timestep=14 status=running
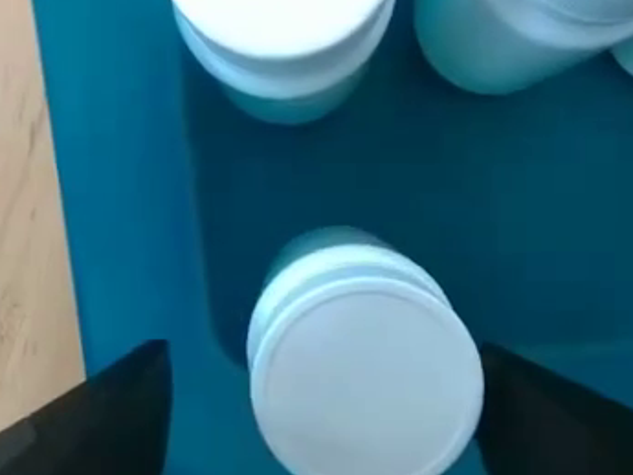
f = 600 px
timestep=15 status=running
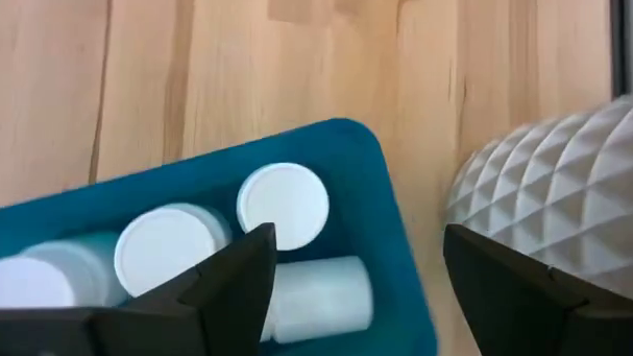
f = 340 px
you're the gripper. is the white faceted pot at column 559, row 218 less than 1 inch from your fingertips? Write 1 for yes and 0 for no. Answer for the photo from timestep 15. 0
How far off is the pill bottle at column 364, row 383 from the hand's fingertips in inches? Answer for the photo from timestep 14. Close to 0.8 inches.
